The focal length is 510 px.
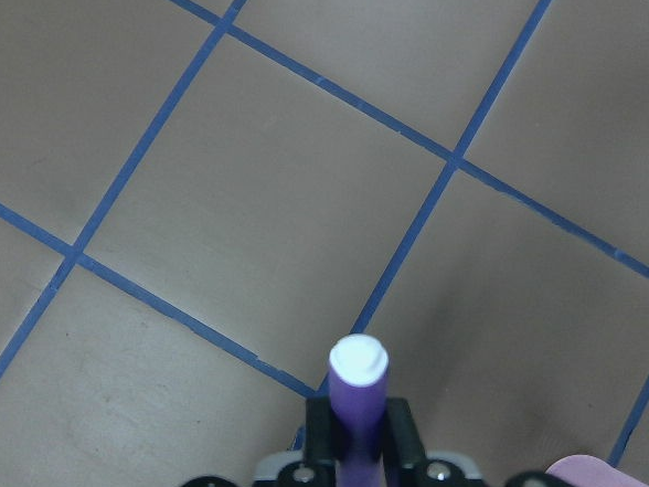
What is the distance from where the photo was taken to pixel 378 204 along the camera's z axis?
1.478ft

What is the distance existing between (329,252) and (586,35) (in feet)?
1.04

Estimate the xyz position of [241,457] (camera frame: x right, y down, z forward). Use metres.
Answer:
(-0.068, 0.176, 0.418)

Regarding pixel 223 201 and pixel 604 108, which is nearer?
pixel 223 201

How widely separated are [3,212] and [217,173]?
0.18 metres

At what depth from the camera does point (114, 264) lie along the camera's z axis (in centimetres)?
42.9

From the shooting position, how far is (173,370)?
1.385ft

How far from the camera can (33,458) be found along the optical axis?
407mm

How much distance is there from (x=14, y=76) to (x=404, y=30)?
1.144 ft

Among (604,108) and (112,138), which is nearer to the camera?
(112,138)

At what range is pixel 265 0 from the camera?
467 millimetres

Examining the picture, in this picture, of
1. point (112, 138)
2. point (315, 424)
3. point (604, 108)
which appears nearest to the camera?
point (315, 424)

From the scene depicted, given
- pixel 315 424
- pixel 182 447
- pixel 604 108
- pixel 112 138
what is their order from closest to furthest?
pixel 315 424
pixel 182 447
pixel 112 138
pixel 604 108

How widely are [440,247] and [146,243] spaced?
254 millimetres

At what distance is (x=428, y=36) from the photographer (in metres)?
0.47

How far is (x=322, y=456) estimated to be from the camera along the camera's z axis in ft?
0.40

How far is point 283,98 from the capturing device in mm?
456

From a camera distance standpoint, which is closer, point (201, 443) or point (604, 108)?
point (201, 443)

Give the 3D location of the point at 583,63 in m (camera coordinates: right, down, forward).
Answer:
(0.241, -0.167, 0.480)

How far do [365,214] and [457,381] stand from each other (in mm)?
162

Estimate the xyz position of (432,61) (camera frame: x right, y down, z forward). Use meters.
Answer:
(0.098, -0.167, 0.471)

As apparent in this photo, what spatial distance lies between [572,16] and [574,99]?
8.3 cm

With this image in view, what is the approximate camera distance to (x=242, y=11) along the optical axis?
0.46 m
